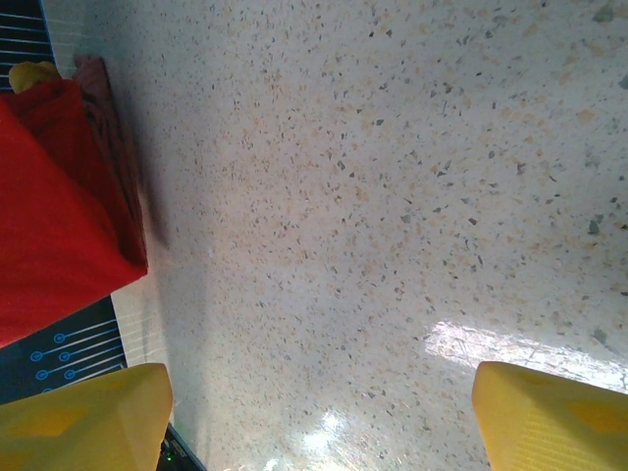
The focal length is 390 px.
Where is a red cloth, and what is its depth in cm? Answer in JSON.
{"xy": [71, 247], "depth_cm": 33.2}
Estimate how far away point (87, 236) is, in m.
0.342
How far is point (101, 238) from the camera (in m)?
0.355
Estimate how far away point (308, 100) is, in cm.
17.7
